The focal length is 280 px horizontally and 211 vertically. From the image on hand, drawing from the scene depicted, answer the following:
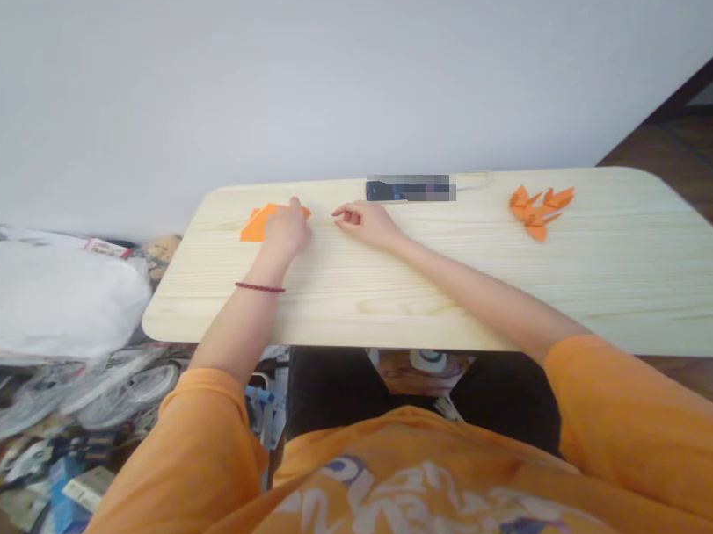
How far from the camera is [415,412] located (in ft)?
1.427

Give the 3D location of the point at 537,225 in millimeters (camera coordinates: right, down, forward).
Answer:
(262, -83, 433)

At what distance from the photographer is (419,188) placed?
464 mm

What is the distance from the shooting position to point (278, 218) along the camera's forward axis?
380 mm

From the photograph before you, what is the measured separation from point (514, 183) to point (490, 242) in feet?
0.559

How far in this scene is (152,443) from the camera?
19.8 cm

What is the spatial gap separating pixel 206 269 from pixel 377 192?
33.5cm

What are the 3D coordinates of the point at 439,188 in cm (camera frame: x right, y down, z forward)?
(13.3, -17.2, 46.0)

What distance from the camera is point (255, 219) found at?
0.477 m

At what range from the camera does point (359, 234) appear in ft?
1.360

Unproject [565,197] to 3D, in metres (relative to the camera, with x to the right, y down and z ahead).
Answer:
(0.315, -0.143, 0.451)

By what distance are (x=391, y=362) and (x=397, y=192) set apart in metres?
0.777

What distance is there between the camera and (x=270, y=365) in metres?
0.921

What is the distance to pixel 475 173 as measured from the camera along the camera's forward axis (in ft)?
1.660

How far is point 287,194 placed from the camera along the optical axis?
509 millimetres

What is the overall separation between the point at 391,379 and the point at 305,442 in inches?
22.86

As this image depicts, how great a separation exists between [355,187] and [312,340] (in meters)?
0.355
